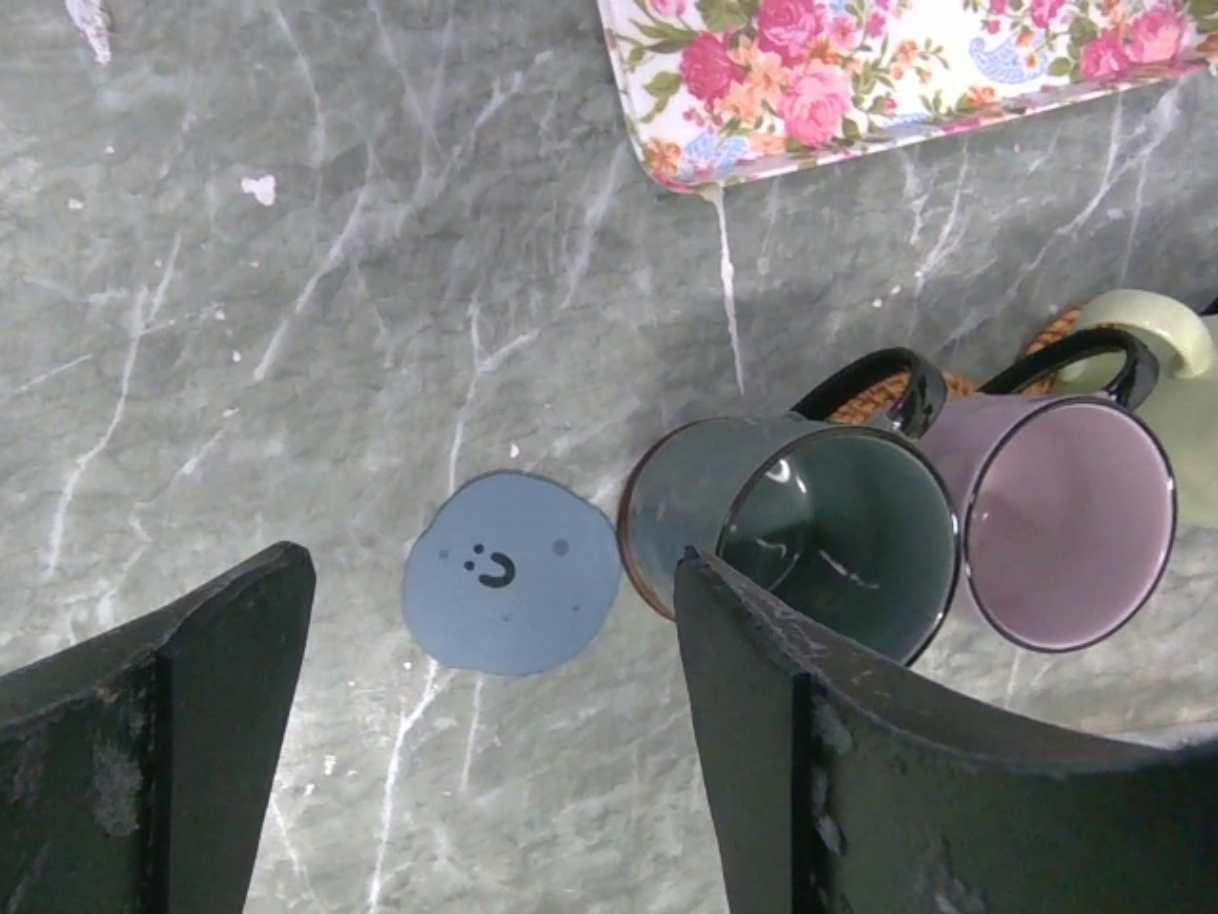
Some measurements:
**Question:** Which way should I slide the crop box to centre the glossy mauve-grey ceramic mug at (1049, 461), right or left?
**Answer:** right

**Question:** Does the glossy mauve-grey ceramic mug lie within pixel columns width / 2 to width?
**Answer:** yes

